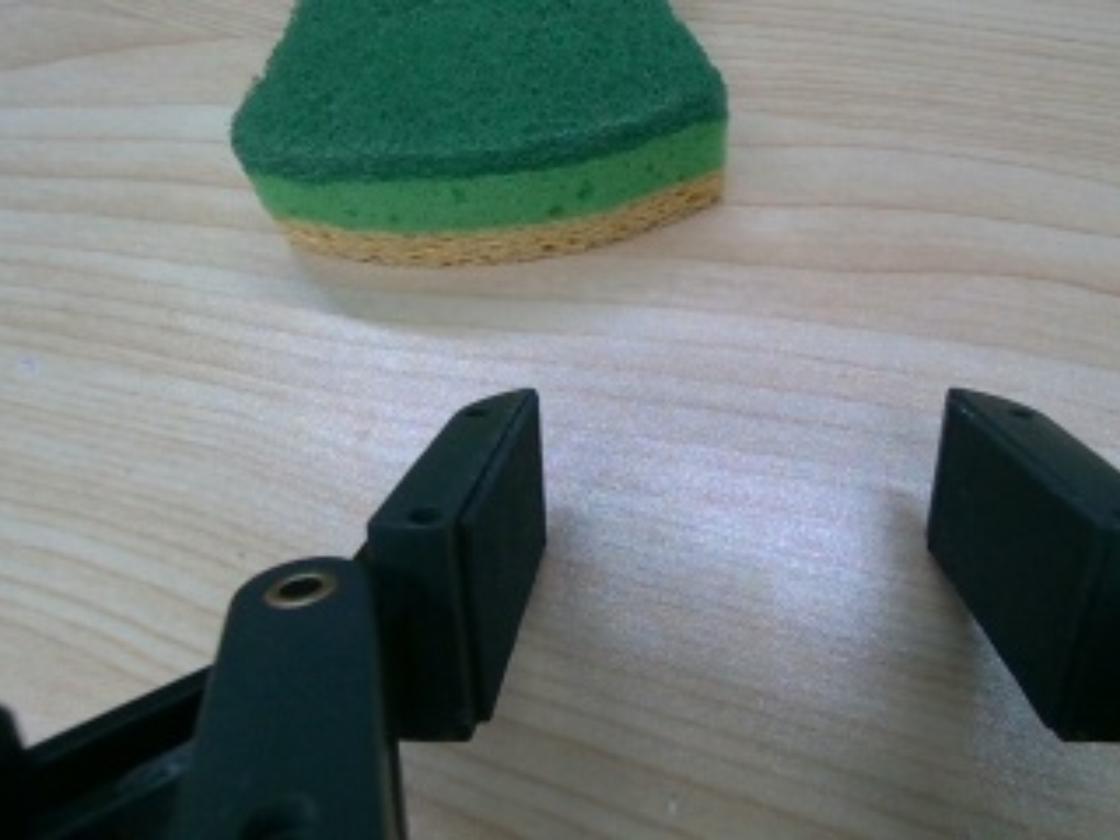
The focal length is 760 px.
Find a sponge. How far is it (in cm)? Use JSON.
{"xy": [481, 120], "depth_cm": 11.6}
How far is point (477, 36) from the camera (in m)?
0.123
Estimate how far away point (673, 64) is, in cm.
12.1
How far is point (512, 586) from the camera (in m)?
0.082
